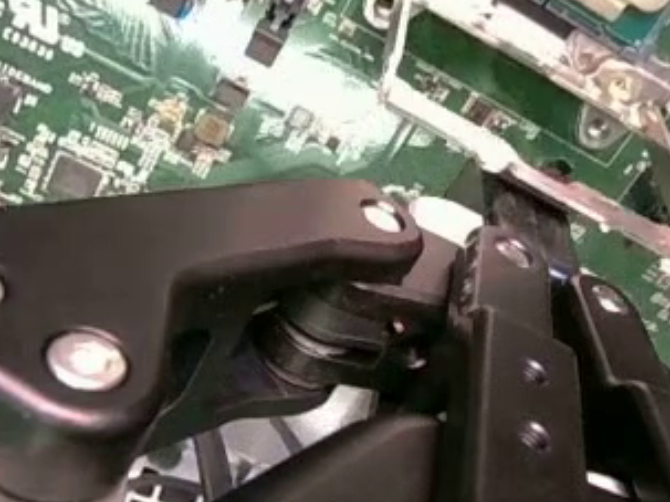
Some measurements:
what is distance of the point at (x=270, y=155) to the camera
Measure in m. 0.209 meters
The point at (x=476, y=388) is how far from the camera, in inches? 3.4 inches
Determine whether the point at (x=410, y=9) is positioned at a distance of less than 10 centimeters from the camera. no
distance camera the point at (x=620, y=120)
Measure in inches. 7.6 inches
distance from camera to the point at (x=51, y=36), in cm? 19.9 centimeters
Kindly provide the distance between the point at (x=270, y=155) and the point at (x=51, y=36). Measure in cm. 5.4 centimeters
